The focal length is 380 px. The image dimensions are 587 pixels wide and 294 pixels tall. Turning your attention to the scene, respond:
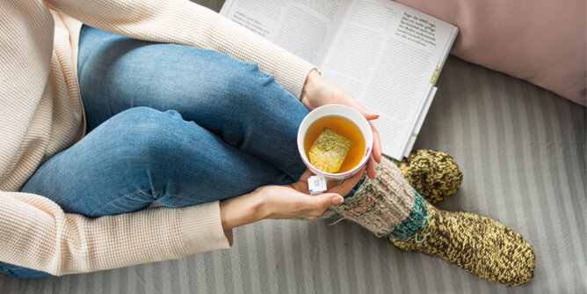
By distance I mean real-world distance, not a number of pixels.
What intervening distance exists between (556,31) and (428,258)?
0.60 m

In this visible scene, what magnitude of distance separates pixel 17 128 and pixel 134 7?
0.91 feet

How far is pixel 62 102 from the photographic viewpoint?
0.70m

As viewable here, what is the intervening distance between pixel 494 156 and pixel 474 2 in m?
0.40

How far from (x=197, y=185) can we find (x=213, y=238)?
98 mm

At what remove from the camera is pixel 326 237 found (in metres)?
0.98

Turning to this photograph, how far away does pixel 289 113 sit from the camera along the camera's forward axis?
68cm

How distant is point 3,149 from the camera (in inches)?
23.0

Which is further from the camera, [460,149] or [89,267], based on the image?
[460,149]

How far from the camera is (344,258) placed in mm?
966

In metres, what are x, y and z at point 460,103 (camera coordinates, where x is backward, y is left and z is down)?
(-1.05, -0.45, -0.12)

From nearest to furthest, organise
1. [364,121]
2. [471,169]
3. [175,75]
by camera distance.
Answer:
[364,121] < [175,75] < [471,169]

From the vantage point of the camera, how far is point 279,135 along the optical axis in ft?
2.23

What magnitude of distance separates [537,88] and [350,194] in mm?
676

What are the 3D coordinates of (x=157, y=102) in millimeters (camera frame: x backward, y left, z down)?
(-690, 244, -80)

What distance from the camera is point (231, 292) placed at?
943mm

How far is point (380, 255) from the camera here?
97cm

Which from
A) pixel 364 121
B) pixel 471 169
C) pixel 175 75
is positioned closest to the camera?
pixel 364 121

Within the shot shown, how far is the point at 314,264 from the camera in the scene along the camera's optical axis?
3.15 feet

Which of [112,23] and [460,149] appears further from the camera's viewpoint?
[460,149]

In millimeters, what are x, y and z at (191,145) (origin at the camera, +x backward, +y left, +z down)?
(-616, 164, -2)

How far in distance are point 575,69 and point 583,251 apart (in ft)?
1.46

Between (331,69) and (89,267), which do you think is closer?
(89,267)
